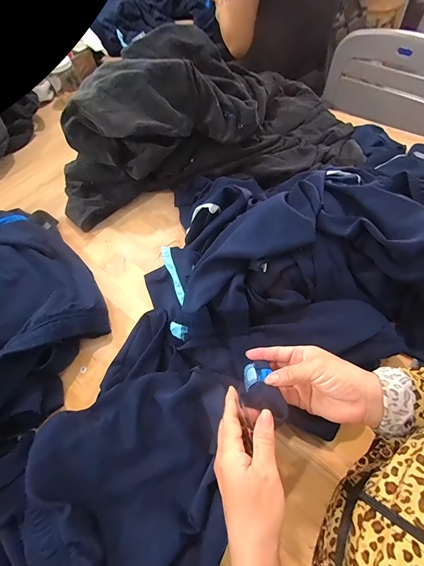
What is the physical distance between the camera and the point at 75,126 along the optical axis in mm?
608

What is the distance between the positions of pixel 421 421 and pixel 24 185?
1.041 metres

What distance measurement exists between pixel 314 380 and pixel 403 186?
1.376 feet

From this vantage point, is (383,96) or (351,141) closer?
(351,141)

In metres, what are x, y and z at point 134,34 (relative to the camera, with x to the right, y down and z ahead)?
(-0.299, -0.966, 1.111)

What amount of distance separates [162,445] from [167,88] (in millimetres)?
649

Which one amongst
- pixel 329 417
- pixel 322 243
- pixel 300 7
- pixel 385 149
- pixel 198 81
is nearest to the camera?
pixel 329 417

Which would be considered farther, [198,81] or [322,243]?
[198,81]

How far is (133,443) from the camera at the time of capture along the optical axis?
424 mm

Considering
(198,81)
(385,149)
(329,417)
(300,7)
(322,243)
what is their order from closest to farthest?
(329,417) → (322,243) → (198,81) → (385,149) → (300,7)

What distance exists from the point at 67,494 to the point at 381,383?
0.412 meters

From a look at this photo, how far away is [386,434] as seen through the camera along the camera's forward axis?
0.297 metres

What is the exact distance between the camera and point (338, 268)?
466 mm

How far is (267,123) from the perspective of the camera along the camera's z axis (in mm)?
774

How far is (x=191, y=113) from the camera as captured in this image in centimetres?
61.0

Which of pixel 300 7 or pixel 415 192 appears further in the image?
pixel 300 7

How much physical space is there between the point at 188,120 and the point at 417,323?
0.588m

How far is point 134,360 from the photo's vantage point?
51.4 cm

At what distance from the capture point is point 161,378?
0.463 m

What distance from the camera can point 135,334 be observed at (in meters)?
0.536

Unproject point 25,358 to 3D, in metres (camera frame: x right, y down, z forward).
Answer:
(-0.309, 0.125, 0.475)

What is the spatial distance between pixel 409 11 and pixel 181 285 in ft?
8.593

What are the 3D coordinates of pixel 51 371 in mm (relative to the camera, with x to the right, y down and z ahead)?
(-280, 155, 500)
